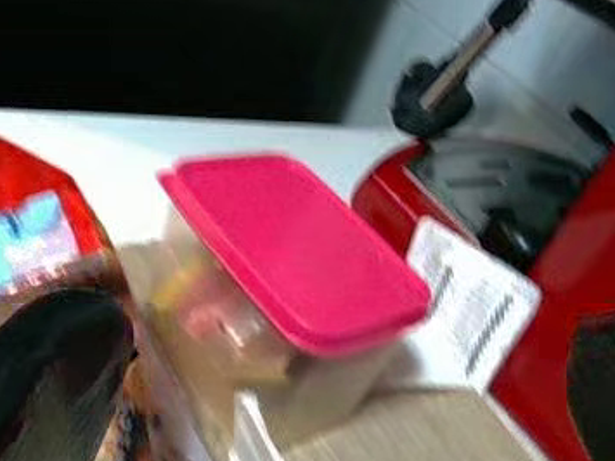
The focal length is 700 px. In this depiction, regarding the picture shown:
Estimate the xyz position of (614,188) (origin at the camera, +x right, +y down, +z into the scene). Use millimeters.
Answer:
(113, -15, 262)

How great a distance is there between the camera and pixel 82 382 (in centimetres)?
8.2

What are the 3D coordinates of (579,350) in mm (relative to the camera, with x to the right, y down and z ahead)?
(37, 16, 95)

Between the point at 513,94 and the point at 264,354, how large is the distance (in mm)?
413

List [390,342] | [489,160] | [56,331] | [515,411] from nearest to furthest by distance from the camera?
[56,331]
[390,342]
[515,411]
[489,160]

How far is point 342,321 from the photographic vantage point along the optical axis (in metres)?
0.207

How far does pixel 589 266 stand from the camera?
26.6 cm

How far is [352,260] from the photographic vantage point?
23.4 centimetres

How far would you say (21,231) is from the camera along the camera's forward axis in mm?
148

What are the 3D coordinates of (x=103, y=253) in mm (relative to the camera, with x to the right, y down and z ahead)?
(-45, 5, 154)

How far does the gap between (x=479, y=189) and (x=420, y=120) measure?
5.0cm

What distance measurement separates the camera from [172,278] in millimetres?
278

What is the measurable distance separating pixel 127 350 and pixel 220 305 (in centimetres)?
13.6

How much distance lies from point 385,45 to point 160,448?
561 mm

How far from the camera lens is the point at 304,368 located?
21.0 centimetres

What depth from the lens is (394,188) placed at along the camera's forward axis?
363 mm

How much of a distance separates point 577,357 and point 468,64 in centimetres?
27.1

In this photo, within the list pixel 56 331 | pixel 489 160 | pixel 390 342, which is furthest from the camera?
pixel 489 160

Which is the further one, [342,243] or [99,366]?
[342,243]

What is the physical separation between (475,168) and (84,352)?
35.0cm

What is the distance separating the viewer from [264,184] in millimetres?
253

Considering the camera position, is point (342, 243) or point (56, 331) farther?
point (342, 243)
